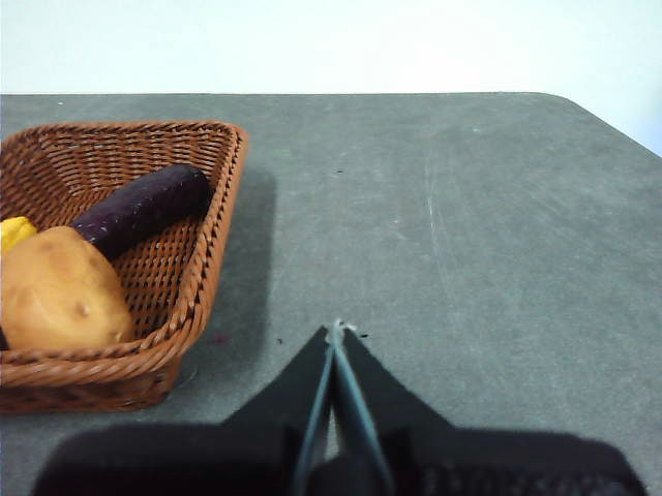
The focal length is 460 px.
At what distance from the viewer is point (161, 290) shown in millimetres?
308

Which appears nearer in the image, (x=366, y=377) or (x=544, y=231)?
(x=366, y=377)

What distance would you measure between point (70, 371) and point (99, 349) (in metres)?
0.01

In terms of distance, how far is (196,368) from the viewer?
272 mm

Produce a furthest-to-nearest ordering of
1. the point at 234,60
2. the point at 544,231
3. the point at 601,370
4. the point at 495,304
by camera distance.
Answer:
the point at 234,60
the point at 544,231
the point at 495,304
the point at 601,370

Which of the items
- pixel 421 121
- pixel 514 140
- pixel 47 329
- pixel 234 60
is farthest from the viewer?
pixel 234 60

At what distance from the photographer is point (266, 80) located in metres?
0.69

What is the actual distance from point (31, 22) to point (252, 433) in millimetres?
764

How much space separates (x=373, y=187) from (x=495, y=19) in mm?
376

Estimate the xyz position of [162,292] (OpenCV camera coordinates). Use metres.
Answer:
(-0.115, 0.030, 0.306)

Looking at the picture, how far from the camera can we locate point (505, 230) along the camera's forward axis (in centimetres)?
39.9

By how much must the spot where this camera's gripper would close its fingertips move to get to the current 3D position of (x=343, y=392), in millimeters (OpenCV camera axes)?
(1, 6, -31)

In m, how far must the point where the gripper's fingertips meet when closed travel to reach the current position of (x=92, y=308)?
0.15

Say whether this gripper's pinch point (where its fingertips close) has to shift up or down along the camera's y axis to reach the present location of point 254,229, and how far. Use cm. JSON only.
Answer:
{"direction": "up", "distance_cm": 4.0}

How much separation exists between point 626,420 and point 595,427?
1.9cm

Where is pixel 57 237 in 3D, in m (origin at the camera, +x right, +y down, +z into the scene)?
(-0.150, -0.005, 0.249)

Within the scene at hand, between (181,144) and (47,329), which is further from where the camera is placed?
(181,144)

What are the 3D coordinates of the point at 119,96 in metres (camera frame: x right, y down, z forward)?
(-0.316, -0.216, 0.675)

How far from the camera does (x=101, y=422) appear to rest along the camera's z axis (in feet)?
0.79

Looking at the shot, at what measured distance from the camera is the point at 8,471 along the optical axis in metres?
0.22

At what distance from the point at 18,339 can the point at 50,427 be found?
0.05 m

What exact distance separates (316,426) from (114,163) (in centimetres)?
38.9

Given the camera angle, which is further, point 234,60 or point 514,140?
point 234,60

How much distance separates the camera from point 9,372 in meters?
0.18

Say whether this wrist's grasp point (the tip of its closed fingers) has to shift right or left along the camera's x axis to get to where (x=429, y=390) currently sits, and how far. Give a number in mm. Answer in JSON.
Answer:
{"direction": "right", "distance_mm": 51}

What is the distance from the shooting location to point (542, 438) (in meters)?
0.06

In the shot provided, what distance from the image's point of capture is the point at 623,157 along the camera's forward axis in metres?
0.53
